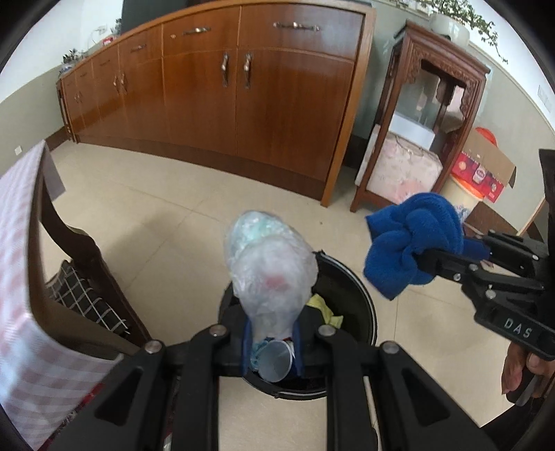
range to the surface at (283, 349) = 34 centimetres
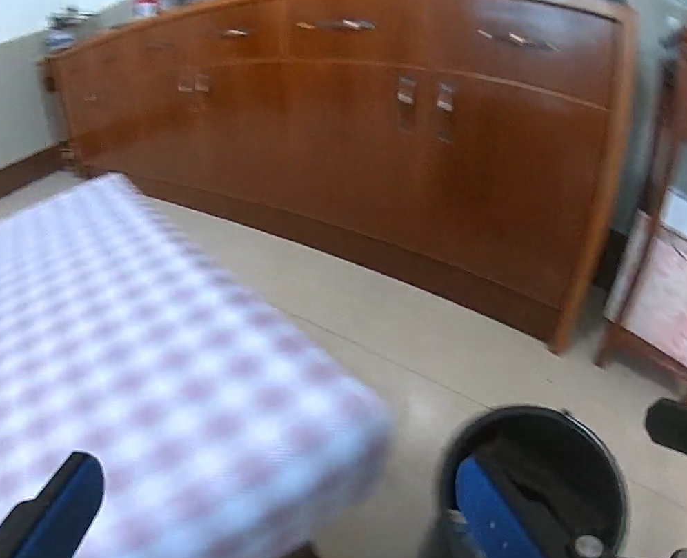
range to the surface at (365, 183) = 103 centimetres
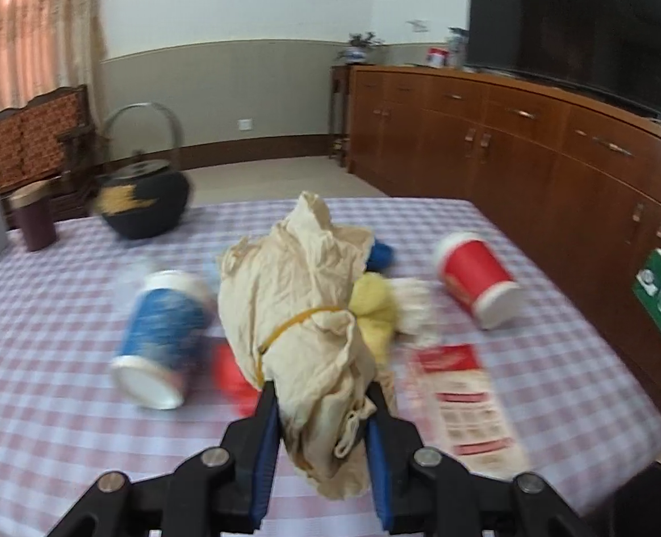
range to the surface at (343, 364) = 10 centimetres
